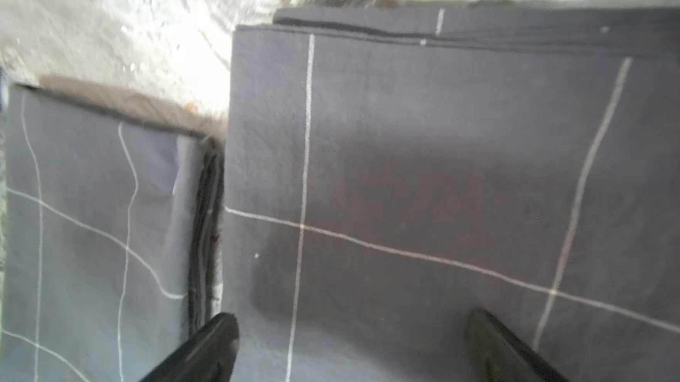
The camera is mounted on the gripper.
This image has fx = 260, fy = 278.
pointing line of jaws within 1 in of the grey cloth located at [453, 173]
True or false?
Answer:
False.
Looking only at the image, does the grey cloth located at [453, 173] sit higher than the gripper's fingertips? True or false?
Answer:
True.
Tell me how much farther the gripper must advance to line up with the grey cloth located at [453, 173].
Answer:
17 mm in the pointing direction.
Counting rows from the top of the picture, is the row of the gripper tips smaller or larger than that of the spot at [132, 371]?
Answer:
The row number is smaller for the gripper tips.
